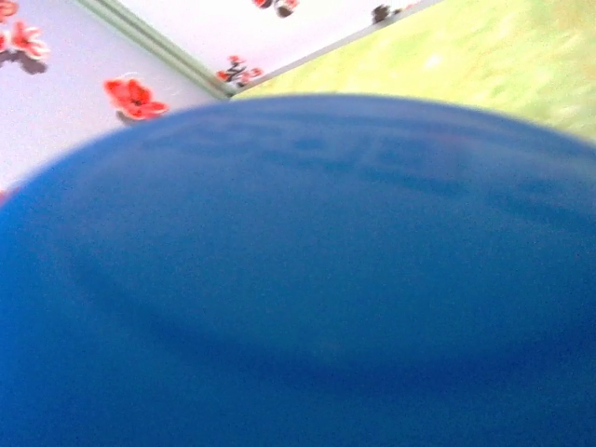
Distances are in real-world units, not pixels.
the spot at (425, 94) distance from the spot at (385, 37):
0.132 meters
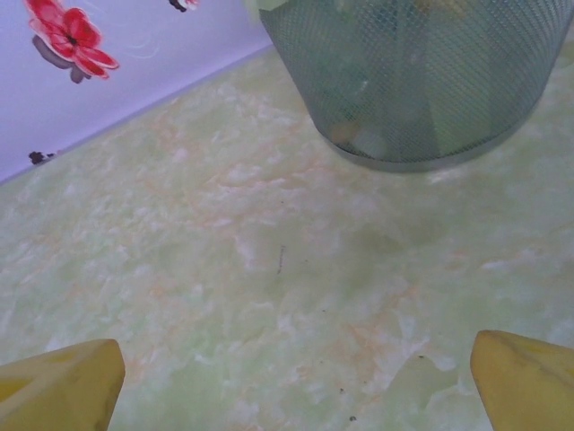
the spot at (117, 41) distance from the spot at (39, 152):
0.253 meters
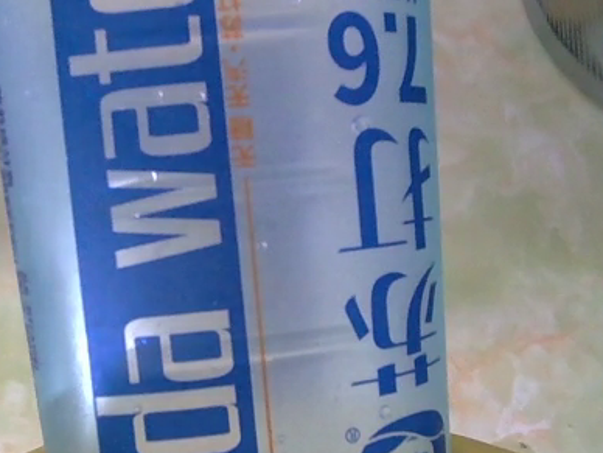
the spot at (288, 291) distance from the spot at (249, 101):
0.020 meters
